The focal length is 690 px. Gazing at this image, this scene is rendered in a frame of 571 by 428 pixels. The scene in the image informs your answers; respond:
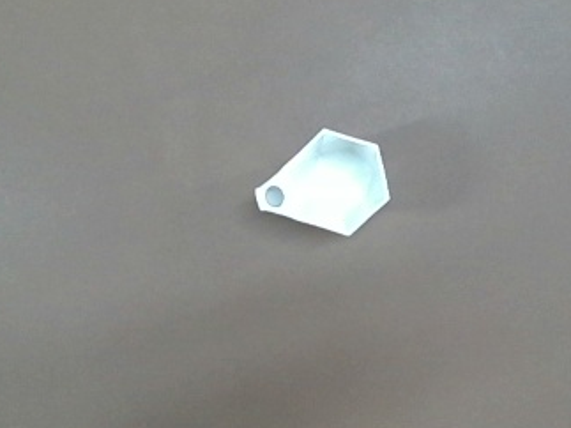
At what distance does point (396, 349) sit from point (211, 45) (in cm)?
33.9

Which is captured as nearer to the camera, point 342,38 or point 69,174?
point 342,38

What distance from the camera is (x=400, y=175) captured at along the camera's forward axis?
645mm

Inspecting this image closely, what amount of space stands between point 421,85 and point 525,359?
0.281 meters

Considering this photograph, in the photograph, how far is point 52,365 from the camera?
707 millimetres

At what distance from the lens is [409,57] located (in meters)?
0.632

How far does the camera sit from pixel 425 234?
2.117ft

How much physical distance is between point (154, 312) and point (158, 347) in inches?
1.42

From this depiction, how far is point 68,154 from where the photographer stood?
2.242 feet

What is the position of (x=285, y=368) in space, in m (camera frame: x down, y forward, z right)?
(0.153, 0.674, 0.001)

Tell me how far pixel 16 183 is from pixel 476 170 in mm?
444

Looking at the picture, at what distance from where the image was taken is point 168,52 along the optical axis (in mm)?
661

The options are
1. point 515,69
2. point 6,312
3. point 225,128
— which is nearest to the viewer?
point 515,69

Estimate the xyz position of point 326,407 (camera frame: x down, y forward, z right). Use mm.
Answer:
(193, 672, 41)

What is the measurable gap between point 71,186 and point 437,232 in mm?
356

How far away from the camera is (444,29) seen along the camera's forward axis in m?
0.624

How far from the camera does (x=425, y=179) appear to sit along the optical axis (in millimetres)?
642

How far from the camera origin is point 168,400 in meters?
0.694

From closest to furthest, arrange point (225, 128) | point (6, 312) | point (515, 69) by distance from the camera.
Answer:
point (515, 69), point (225, 128), point (6, 312)

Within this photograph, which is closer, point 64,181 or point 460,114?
point 460,114

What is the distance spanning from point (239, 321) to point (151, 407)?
0.130 meters

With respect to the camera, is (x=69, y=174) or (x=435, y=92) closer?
(x=435, y=92)

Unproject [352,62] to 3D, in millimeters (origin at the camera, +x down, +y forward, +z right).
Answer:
(-140, 640, 63)
